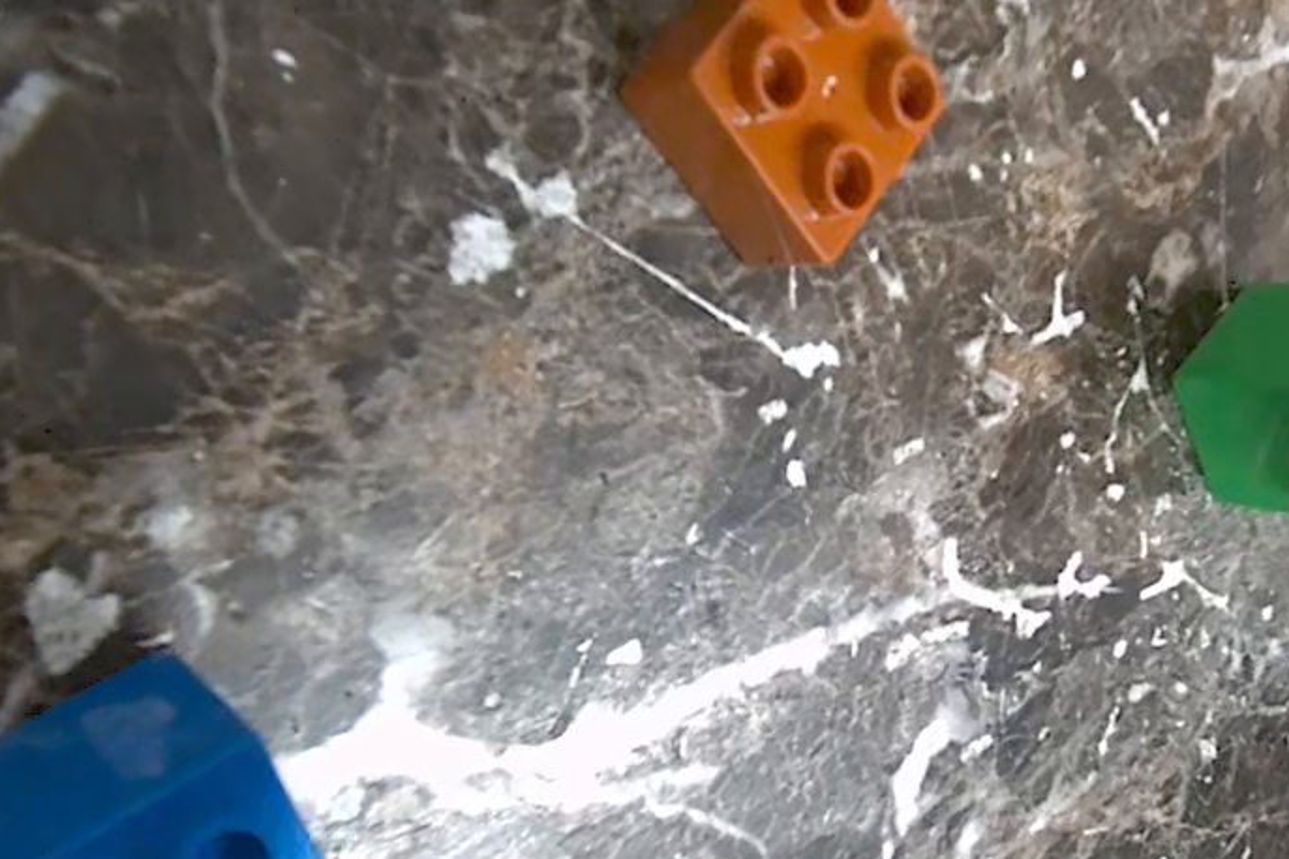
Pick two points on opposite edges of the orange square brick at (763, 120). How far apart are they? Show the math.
True size ≈ 3.7 cm
Edge pixels: (683, 181), (899, 19)
Size in the image = sqrt((899 - 683)^2 + (181 - 19)^2) = 270 px
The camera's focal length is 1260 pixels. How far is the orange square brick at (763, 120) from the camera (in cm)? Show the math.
Distance from the camera = focal length * true size / size in the image = 1260 * 3.7 / 270 = 17.3 cm
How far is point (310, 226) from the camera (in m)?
0.151
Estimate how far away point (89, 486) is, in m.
0.140
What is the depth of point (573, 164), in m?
0.170
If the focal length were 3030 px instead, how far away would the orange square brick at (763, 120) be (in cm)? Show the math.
Distance from the camera = focal length * true size / size in the image = 3030 * 3.7 / 270 = 41.5 cm
